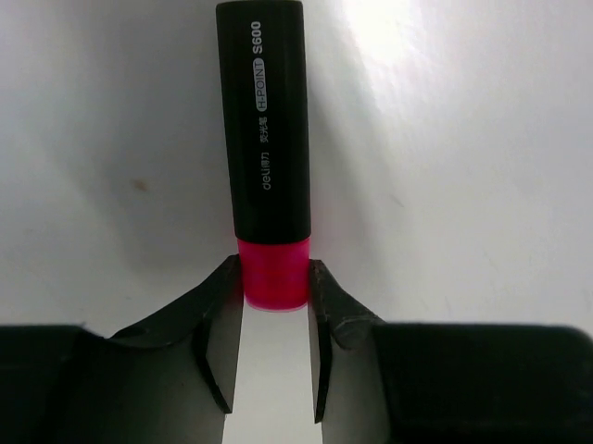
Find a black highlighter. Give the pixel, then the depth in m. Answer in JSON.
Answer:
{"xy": [265, 129], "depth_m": 0.112}

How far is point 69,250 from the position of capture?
158 millimetres

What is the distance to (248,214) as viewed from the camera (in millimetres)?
125

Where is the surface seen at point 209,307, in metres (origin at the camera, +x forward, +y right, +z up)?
(0.091, -0.020, -0.021)

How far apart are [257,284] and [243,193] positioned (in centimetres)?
3.6

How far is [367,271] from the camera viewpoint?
0.565 feet

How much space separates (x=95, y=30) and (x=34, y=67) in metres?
0.025

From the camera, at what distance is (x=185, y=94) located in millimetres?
124

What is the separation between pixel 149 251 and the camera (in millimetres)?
160

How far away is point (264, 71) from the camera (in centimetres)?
10.6

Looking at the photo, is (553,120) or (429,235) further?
(429,235)

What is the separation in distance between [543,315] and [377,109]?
155 mm

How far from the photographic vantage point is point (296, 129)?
114 mm

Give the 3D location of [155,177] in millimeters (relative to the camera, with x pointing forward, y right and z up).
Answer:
(141, -52, 19)

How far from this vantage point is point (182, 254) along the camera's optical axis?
0.162 metres

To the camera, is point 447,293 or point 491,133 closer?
point 491,133

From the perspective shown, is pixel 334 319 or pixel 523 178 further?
pixel 523 178

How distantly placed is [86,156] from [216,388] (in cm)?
9.9
